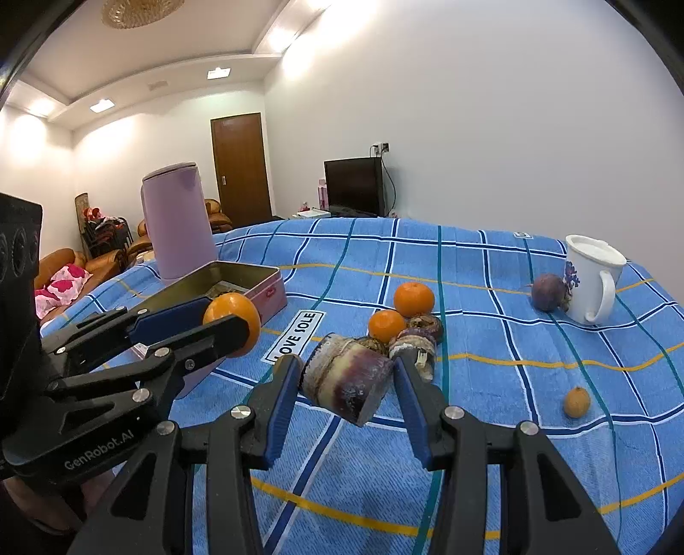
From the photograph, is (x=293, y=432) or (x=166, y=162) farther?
(x=166, y=162)

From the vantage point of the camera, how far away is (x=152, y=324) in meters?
0.122

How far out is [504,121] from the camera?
0.905 metres

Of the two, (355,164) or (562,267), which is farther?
(355,164)

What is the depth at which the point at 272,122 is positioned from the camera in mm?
3380

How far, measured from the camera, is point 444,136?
49.29 inches

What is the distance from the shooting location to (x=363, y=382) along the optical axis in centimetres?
10.1

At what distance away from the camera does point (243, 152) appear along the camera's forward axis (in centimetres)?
367.5

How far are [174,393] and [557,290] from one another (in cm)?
37.4

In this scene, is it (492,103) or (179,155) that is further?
(179,155)

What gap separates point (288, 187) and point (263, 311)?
362.6cm

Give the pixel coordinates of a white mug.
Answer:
(592, 278)

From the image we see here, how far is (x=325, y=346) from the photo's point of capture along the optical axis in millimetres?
114

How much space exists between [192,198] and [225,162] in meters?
4.110

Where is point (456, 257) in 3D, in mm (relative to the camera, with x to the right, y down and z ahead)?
(171, -57, 376)

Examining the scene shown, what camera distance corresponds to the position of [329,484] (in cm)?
12.8

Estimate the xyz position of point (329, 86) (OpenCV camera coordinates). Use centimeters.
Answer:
(-15.1, -200.1, 194.3)

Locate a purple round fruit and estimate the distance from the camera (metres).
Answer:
[548,292], 0.253 metres

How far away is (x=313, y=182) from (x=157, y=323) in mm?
2998
